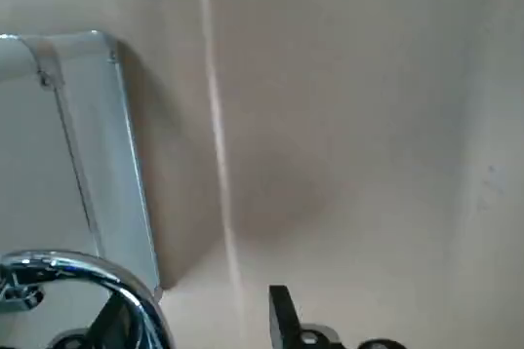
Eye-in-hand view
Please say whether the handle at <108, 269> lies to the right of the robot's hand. No.
